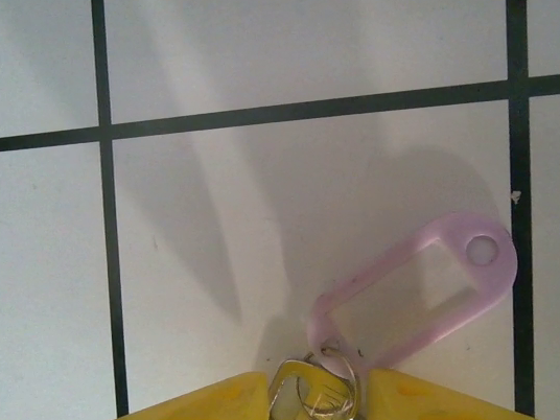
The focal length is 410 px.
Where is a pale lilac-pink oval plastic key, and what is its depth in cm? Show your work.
Location: (492, 279)
Edges: (317, 357), (509, 234)
Span in pixels = √((509 − 317)² + (357 − 234)²) = 228 px
Actual span ≈ 5.0 cm
Depth = focal length × actual span ÷ span in pixels = 410 × 5.0 ÷ 228 = 9.0 cm
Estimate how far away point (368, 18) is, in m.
0.09
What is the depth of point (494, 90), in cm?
8.5
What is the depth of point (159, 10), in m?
0.10
